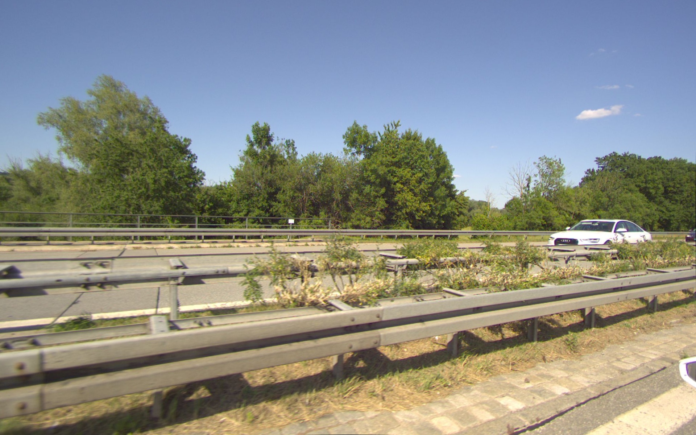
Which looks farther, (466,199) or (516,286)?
(466,199)

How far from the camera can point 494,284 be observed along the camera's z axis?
403cm

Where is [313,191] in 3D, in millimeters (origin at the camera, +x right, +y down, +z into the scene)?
(-3562, -2588, 33808)

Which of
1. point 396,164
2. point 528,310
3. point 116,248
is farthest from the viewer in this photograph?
point 396,164

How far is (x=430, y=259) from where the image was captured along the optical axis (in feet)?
15.4

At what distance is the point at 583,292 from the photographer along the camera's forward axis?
4.25 metres

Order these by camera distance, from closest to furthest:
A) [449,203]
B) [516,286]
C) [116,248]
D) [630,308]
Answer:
[516,286] < [630,308] < [116,248] < [449,203]

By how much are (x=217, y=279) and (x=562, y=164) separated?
243ft

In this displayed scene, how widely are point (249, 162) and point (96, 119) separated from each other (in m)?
13.1

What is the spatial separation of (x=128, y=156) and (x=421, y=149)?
93.2 feet

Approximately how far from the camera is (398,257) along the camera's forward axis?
4.61 metres

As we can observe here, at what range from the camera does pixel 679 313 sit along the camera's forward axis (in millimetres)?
5998

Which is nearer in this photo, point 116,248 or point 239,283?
point 239,283

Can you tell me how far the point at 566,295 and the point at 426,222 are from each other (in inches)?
1481

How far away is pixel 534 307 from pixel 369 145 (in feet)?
105

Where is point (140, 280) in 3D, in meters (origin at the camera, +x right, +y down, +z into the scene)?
(-2.09, 0.58, 3.56)

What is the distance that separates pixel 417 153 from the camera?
37416 mm

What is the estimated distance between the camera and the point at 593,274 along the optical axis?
4.82 metres

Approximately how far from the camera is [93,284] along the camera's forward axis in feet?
10.9

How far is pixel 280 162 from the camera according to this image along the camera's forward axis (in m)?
32.5

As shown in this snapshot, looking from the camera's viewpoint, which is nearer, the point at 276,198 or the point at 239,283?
the point at 239,283

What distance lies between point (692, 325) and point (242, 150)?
35.8m

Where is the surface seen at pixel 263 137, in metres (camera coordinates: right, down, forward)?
(-7.85, -7.13, 32.28)
